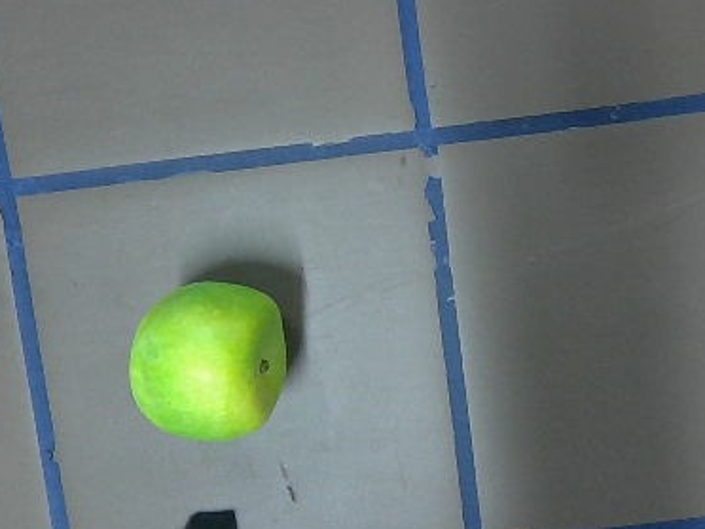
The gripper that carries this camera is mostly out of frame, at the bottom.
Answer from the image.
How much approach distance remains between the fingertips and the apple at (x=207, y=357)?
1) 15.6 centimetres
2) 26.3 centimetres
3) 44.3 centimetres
2
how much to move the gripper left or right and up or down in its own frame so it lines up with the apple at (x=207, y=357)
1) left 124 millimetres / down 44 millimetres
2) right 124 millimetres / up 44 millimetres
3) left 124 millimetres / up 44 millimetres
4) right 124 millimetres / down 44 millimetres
1
